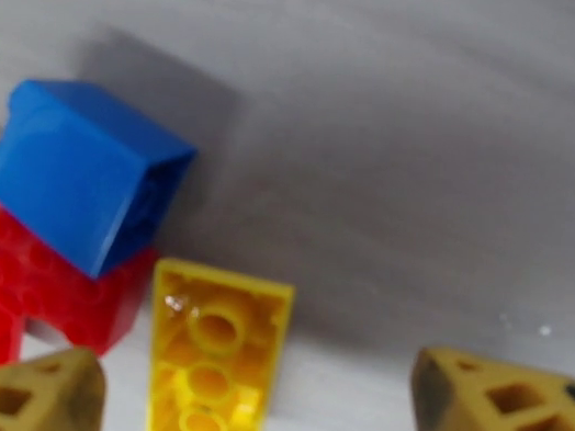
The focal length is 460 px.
With y growing downward, would a filter keeping objects whose y is greater than the y of the yellow lego located at (218, 319) keep the small blue brick located at (88, 173)?
Options: yes | no
no

What sign is the small blue brick located at (88, 173)'s horizontal offset from centre if rightward counts as positive, positive or negative?
Options: negative | positive
negative

If the yellow lego located at (218, 319) and the small blue brick located at (88, 173) traded places, would the yellow lego located at (218, 319) then be on the right or left of the small blue brick located at (88, 173) in the photo?
Options: left | right
left

A horizontal line sweeps up the photo from the bottom edge. Which of the small blue brick located at (88, 173) or the yellow lego located at (218, 319) does it touch first?
Options: the small blue brick | the yellow lego
the yellow lego

